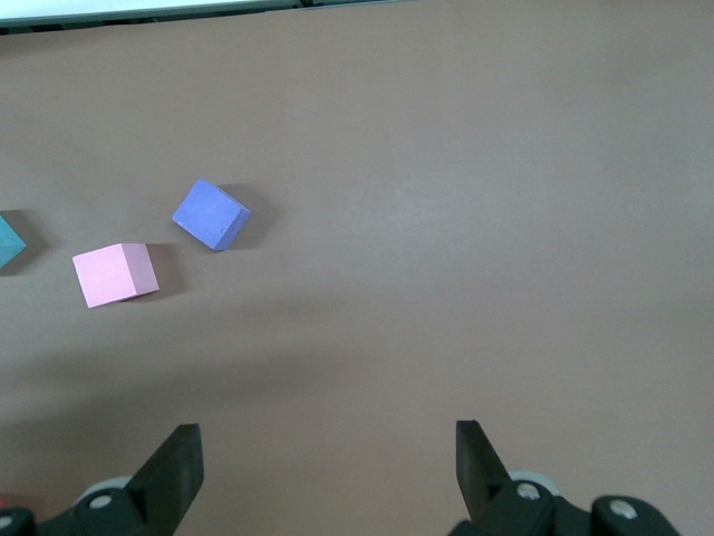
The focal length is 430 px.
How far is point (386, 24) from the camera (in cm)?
54.1
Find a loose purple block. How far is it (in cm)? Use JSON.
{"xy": [212, 214], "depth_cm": 49.0}
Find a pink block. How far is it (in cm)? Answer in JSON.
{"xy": [114, 275], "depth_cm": 48.9}
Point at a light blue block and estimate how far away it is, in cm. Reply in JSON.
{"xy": [10, 240], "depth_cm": 52.3}
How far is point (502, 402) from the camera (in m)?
0.567
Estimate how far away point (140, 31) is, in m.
0.537
